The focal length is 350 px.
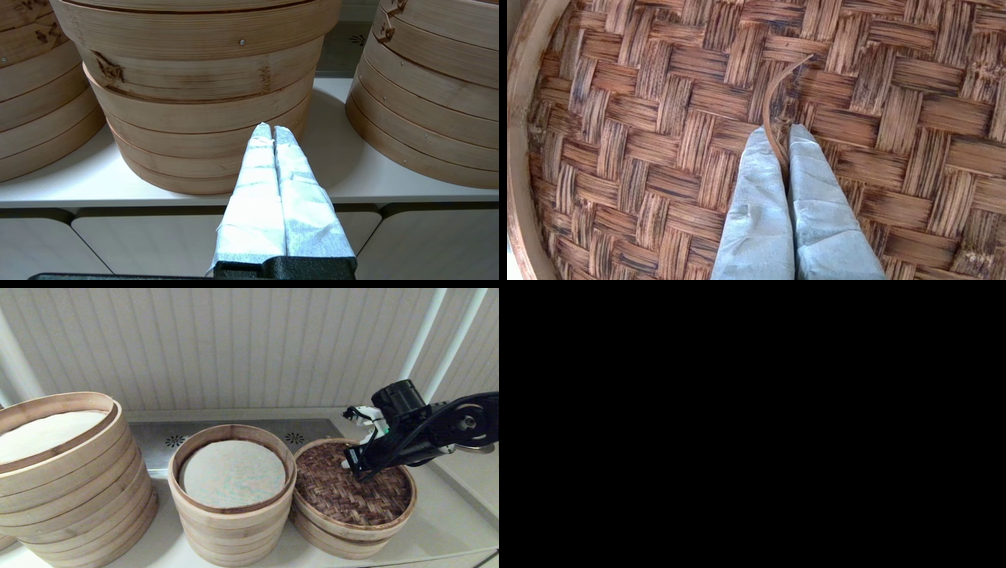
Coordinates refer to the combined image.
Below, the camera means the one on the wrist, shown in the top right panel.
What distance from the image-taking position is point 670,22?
16.4cm

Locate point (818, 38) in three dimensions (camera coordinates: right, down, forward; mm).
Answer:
(27, -45, 152)

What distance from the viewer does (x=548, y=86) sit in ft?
0.577

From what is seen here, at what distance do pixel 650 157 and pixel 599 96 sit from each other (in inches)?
1.58

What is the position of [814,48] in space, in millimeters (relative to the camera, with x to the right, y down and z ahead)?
(26, -41, 153)

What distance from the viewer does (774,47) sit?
157 mm

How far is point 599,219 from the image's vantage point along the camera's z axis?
0.179m

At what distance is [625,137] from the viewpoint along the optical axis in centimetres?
17.3

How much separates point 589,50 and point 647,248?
106mm

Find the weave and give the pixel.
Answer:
(888,79)

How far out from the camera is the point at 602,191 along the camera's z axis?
0.582ft

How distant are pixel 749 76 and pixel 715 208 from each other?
0.217ft

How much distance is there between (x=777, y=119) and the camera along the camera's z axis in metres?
0.154

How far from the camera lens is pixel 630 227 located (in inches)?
6.98
